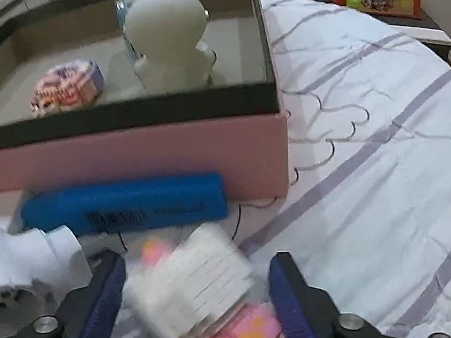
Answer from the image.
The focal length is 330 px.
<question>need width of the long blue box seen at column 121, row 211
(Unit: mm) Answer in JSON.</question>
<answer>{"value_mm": 24}</answer>
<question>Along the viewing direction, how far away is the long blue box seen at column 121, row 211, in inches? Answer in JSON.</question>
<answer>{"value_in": 5.6}</answer>
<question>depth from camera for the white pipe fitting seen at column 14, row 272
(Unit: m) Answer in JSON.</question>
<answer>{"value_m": 0.098}</answer>
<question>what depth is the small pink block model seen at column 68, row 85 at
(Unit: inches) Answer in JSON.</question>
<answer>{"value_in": 8.3}</answer>
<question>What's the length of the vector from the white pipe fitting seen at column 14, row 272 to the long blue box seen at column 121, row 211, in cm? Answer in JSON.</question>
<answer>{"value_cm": 5.6}</answer>
